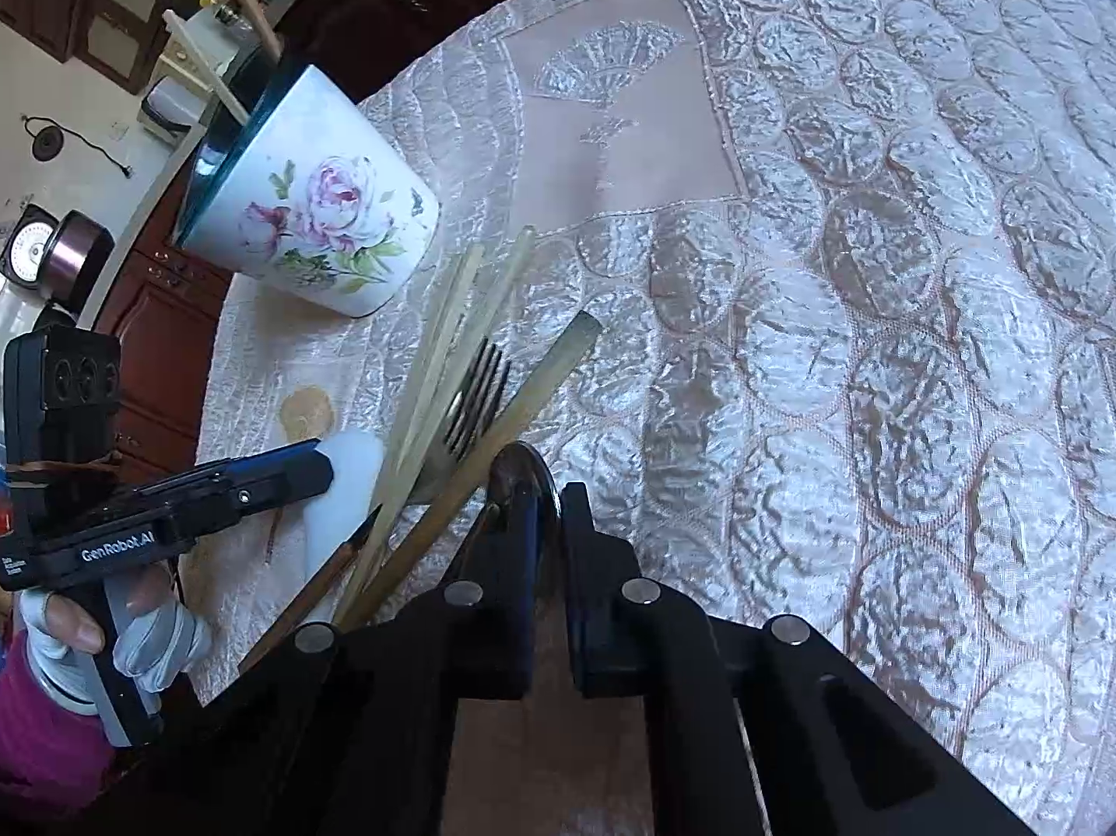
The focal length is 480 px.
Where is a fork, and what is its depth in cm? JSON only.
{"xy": [474, 409], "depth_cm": 16.4}
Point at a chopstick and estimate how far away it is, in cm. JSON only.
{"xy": [581, 332], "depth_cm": 14.5}
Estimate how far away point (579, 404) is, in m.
0.138
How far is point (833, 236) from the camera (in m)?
0.107
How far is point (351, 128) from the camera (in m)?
0.197
